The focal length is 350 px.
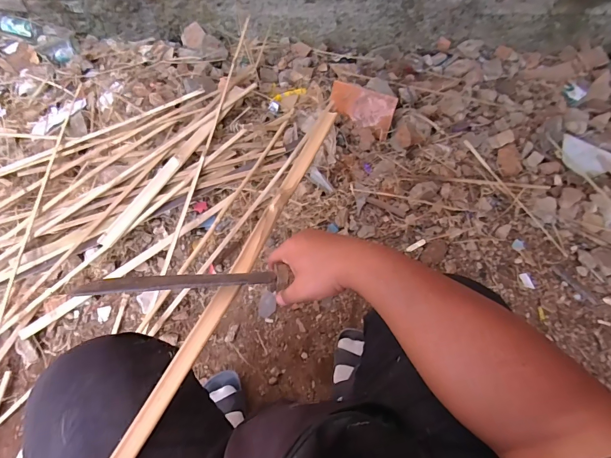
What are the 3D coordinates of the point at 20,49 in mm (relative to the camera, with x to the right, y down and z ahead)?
(-998, -630, 1224)

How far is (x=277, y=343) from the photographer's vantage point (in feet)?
2.573

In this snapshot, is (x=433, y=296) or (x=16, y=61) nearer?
(x=433, y=296)

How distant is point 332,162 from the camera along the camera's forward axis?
3.118ft

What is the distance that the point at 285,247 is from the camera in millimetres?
415

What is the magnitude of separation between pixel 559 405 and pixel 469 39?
1.382 metres

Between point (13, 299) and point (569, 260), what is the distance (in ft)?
4.445

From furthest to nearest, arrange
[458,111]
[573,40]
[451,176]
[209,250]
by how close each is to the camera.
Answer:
[573,40] → [458,111] → [451,176] → [209,250]

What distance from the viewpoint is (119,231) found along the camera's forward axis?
0.848 meters

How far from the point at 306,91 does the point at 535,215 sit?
0.773 m

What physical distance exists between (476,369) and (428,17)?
4.298 ft

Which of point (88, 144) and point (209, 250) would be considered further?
point (88, 144)

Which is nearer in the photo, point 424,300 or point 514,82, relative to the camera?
point 424,300

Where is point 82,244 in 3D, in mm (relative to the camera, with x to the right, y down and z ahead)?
(-532, 37, 830)

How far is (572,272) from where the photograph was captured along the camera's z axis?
88.7cm

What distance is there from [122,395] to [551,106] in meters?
1.505

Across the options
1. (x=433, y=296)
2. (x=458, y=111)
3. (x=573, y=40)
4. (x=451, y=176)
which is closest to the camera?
(x=433, y=296)

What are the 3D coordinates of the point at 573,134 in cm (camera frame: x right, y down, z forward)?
(86.6, -30.5, 112.6)

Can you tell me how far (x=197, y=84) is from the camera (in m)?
1.057

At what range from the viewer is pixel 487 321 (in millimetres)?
298

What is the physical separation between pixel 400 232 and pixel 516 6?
979 millimetres

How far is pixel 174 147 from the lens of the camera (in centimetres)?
95.6

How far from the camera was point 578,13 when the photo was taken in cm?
126.9
